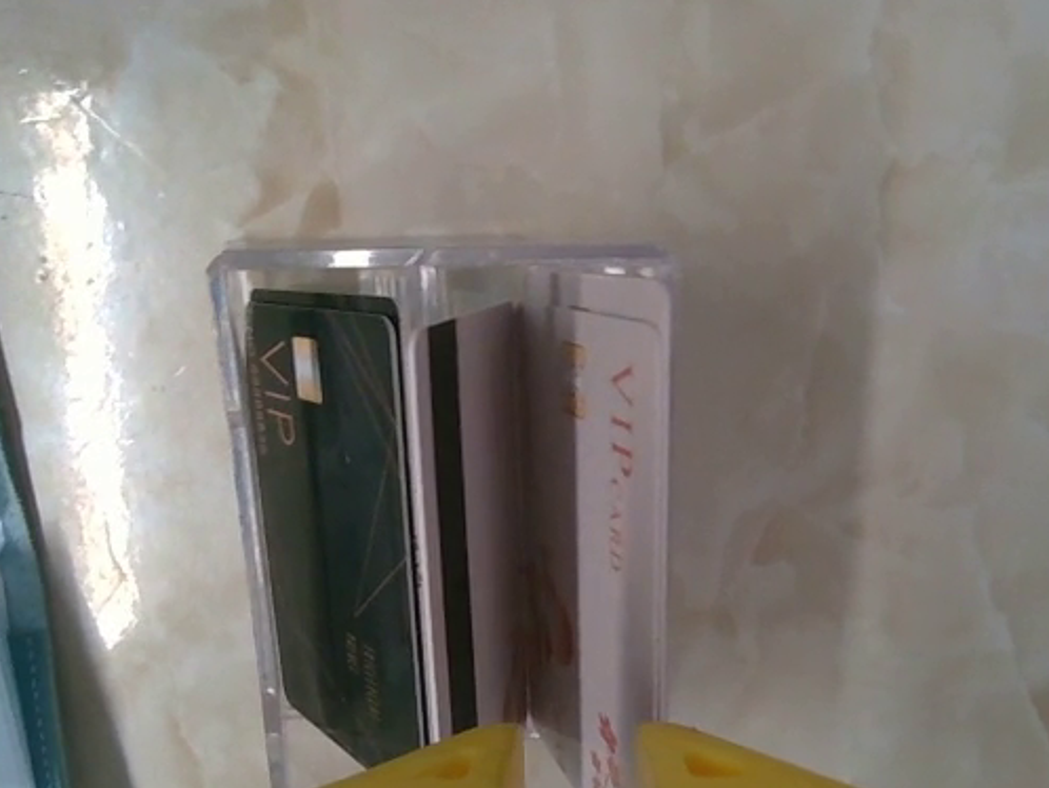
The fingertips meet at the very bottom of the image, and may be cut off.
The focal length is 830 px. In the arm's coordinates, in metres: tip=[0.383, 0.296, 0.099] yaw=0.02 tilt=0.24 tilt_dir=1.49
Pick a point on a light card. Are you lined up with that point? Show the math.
Light card: at (607, 485)
Going straight down, the gripper lands at: (572, 622)
Error right in the picture ≈ 0.004 m
Error up in the picture ≈ 0.024 m
Picture right, in the arm's axes = (cos(yaw), sin(yaw)) = (cos(0.02), sin(0.02)) = (1.000, 0.020)
Picture up, in the arm's axes = (-sin(yaw), cos(yaw)) = (-0.020, 1.000)
Move = error right * picture right + error up * picture up = 0.004 * (1.000, 0.020) + 0.024 * (-0.020, 1.000) = (0.004, 0.024) m
Goal = tip + move = (0.383, 0.296) + (0.004, 0.024) = (0.387, 0.320) m
Distance to move = sqrt(0.004^2 + 0.024^2) = 0.024 m
Lined up (within 0.02 m)? 0.024 >= 0.02, so no
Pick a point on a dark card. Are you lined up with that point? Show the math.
Dark card: at (333, 548)
Going straight down, the gripper lands at: (572, 622)
Error right in the picture ≈ -0.042 m
Error up in the picture ≈ 0.007 m
Picture right, in the arm's axes = (cos(yaw), sin(yaw)) = (cos(0.02), sin(0.02)) = (1.000, 0.020)
Picture up, in the arm's axes = (-sin(yaw), cos(yaw)) = (-0.020, 1.000)
Move = error right * picture right + error up * picture up = -0.042 * (1.000, 0.020) + 0.007 * (-0.020, 1.000) = (-0.042, 0.006) m
Goal = tip + move = (0.383, 0.296) + (-0.042, 0.006) = (0.341, 0.302) m
Distance to move = sqrt((-0.042)^2 + 0.006^2) = 0.042 m
Lined up (within 0.02 m)? 0.042 >= 0.02, so no
